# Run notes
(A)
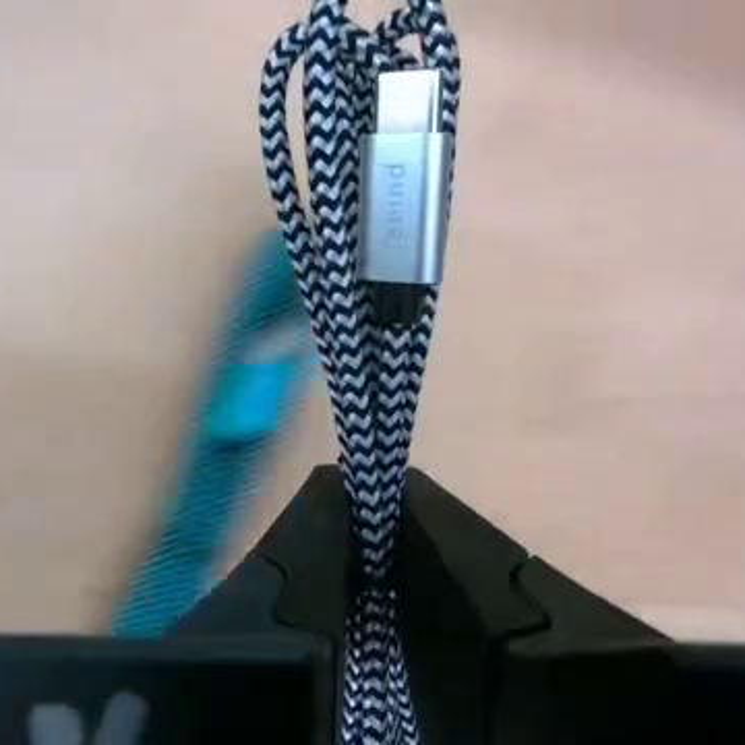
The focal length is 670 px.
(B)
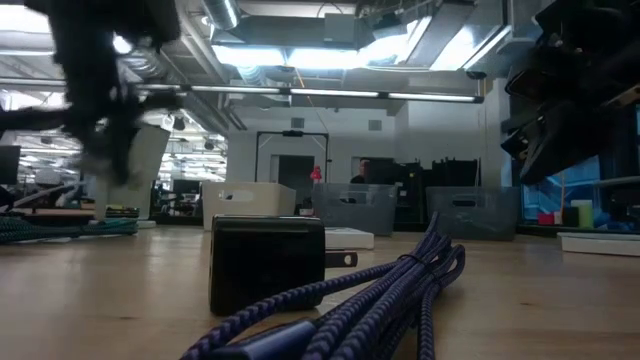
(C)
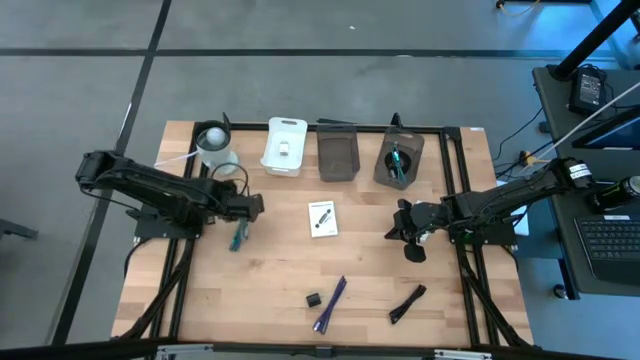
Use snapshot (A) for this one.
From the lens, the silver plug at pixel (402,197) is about 0.079 metres away.
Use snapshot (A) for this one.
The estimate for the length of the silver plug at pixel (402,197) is 0.029 metres.
